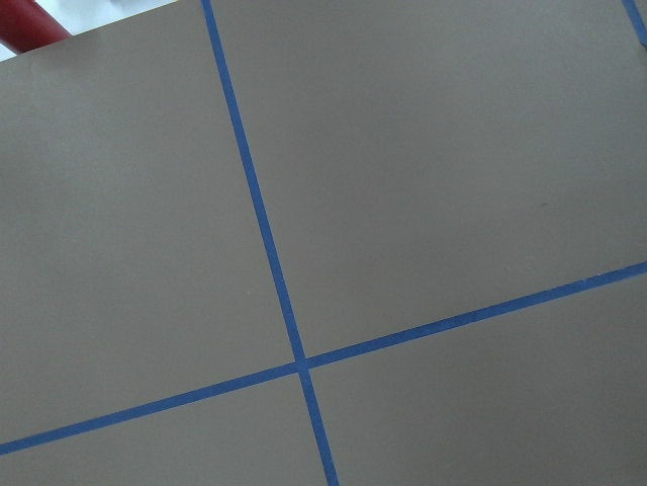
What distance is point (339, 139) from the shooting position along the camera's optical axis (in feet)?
1.509

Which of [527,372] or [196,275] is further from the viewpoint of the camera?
[196,275]

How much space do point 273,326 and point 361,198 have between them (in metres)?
0.146

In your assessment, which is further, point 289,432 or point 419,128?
point 419,128

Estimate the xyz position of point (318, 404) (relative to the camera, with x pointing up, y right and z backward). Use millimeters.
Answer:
(-143, -5, -425)

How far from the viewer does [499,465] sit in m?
0.404

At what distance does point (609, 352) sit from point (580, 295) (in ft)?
0.178

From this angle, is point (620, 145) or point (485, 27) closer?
point (620, 145)

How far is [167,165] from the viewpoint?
1.549ft

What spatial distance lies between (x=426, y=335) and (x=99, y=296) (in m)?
0.315

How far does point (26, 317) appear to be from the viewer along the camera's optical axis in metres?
0.463

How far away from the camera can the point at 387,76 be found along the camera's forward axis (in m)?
0.465

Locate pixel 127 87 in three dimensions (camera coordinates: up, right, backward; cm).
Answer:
(16.4, -20.4, -48.9)

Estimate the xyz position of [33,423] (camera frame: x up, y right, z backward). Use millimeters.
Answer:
(-170, -277, -447)

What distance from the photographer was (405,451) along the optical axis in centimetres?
41.2

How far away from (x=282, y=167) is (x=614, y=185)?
30.9cm

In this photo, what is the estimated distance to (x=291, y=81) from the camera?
0.473m

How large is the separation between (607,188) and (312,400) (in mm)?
331

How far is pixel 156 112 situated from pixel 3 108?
17.1 centimetres

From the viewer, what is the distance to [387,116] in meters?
0.459

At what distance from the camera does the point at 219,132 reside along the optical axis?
47.2 cm
